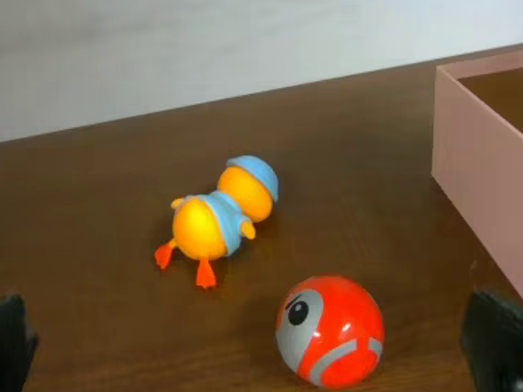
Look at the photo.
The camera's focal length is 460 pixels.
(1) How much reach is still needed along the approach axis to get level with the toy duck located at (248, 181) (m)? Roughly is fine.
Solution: 0.25 m.
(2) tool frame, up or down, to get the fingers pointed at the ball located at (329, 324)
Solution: The gripper should go down.
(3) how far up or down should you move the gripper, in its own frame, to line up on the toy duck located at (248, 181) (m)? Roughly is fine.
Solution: Go 0.11 m down.
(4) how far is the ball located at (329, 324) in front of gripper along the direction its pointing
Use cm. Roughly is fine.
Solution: Looks like 10 cm.
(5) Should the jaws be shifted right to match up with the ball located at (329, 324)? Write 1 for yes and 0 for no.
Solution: 1
